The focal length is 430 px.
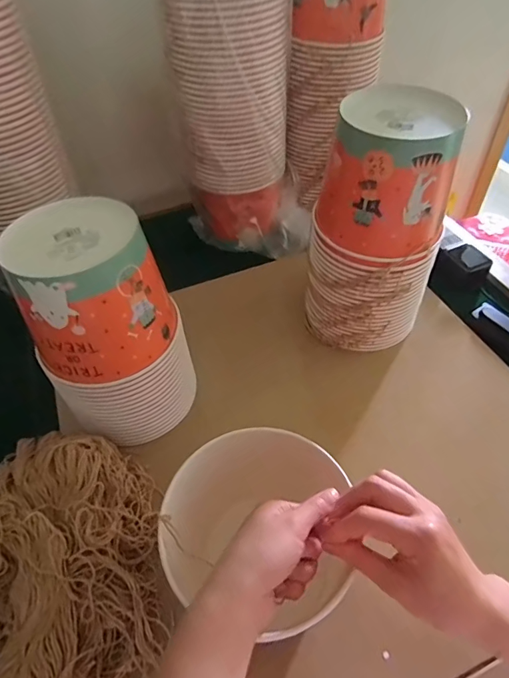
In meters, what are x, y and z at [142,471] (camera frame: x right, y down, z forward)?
(-0.132, 0.157, 0.507)

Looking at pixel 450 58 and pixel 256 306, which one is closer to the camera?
pixel 256 306

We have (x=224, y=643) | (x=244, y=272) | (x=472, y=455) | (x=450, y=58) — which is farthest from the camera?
(x=450, y=58)

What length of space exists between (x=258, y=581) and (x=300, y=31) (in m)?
0.707

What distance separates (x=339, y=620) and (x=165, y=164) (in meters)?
0.861

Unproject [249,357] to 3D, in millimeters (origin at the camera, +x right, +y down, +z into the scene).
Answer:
(-11, 41, 916)

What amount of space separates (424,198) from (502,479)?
0.331 m

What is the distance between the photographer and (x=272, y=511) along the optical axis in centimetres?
32.8

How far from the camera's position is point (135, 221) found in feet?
1.359

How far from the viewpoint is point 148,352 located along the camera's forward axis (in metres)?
0.450

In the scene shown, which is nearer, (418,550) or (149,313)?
(418,550)

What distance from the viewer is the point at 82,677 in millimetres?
372

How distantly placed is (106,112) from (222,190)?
1.190ft

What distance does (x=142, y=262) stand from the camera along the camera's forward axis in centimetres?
41.1

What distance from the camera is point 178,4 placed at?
20.34 inches

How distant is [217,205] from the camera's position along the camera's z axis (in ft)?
2.407

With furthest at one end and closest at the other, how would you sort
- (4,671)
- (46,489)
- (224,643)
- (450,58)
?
1. (450,58)
2. (46,489)
3. (4,671)
4. (224,643)

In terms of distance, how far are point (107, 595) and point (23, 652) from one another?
7.6 centimetres

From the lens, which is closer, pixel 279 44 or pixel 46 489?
pixel 46 489

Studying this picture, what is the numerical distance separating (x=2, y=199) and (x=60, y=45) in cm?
40.0

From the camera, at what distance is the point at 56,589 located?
0.394m

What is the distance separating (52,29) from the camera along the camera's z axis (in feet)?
2.456

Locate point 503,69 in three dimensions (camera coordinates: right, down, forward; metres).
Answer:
(0.674, -0.730, 1.161)
